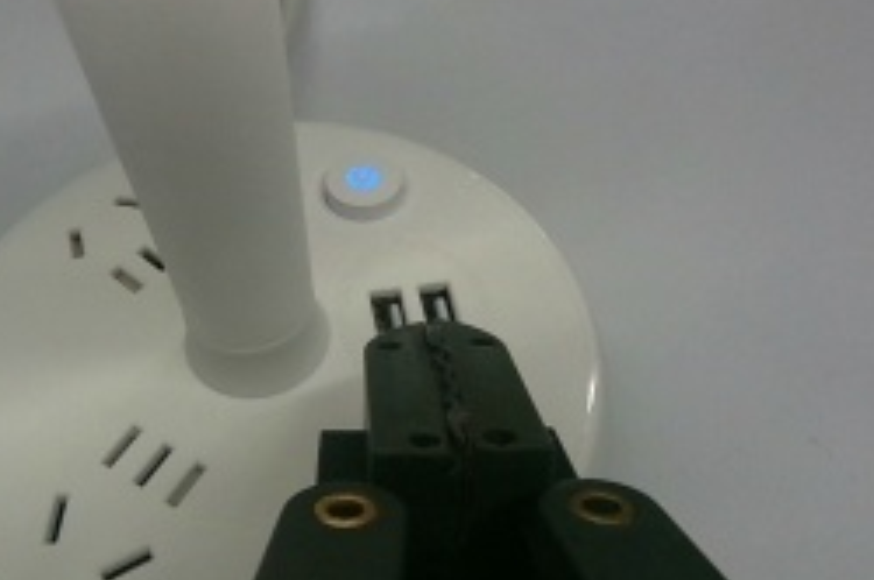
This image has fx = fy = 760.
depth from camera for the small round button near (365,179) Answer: ~0.147 metres.
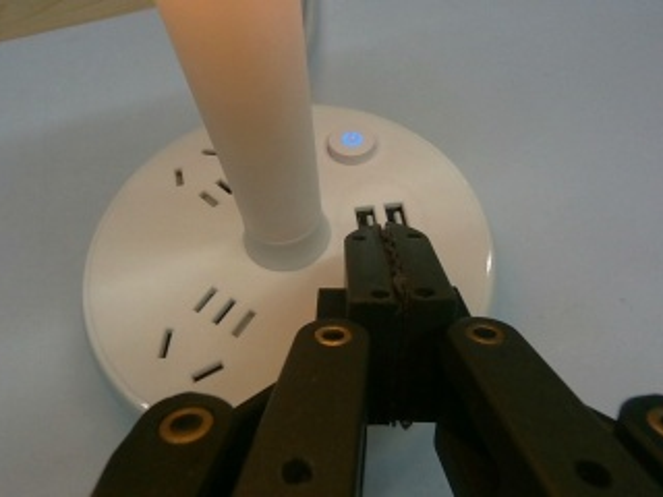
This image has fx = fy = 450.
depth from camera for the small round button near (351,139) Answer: ~0.144 metres.
